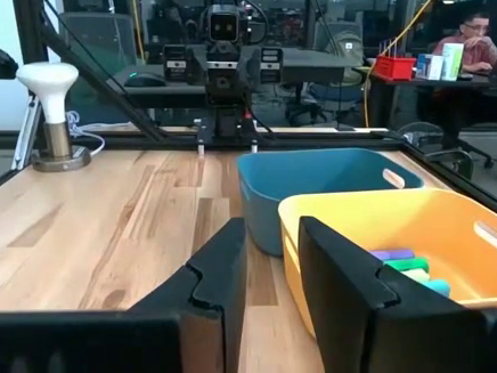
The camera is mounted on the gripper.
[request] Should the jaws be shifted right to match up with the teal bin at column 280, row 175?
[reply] yes
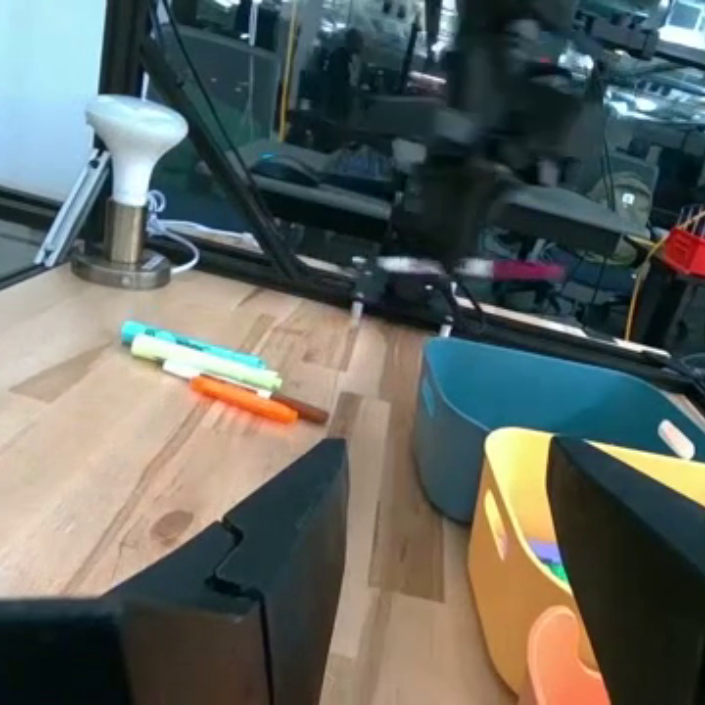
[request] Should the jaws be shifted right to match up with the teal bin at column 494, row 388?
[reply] yes
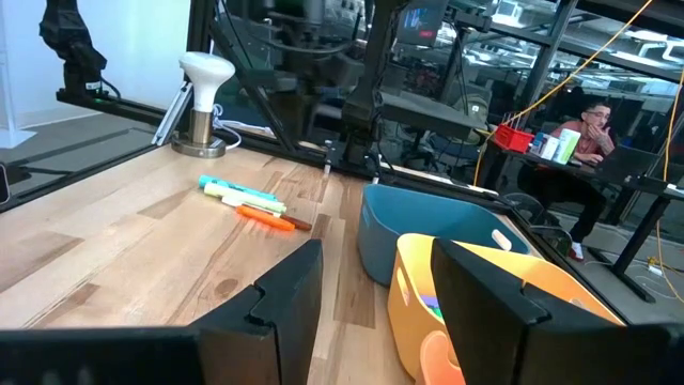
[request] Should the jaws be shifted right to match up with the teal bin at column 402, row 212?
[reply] yes
